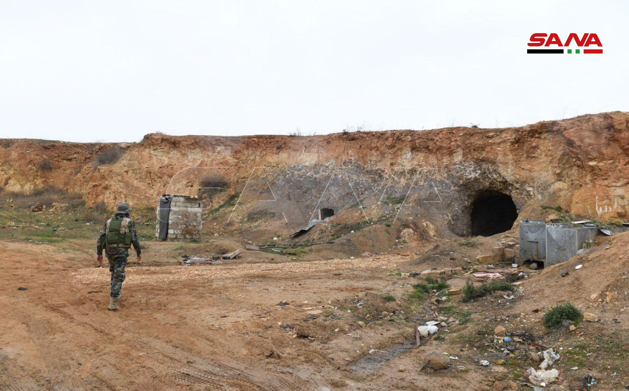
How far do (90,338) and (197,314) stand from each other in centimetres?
163

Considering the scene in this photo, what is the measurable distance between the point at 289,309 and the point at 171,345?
2.30 m

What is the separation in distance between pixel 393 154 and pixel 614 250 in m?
16.8

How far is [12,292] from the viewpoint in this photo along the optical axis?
8078 mm

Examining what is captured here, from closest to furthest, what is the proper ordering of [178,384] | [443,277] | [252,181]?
1. [178,384]
2. [443,277]
3. [252,181]

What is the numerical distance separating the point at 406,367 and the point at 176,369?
8.27 feet

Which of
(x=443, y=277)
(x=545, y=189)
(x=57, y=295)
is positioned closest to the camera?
(x=57, y=295)

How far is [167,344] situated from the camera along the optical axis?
5594 mm

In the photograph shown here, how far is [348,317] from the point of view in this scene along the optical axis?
7023 mm

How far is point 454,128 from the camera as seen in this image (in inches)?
898

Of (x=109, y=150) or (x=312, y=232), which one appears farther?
(x=109, y=150)

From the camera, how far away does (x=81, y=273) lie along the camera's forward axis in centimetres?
1073

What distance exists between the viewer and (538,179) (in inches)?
808

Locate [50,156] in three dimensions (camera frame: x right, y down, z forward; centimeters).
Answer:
(-1710, -251, 2953)

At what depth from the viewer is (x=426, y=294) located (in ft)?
31.1

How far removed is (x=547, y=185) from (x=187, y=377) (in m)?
19.6

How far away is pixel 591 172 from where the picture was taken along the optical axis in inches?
764

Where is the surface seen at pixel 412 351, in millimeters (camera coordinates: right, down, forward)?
(1231, 1959, 5719)

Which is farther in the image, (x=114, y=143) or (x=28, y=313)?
(x=114, y=143)

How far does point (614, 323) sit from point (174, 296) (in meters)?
6.70

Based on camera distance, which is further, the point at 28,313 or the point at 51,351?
the point at 28,313

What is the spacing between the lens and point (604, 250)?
8125 millimetres

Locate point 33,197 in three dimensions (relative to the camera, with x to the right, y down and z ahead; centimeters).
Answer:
(-1764, 13, 2862)
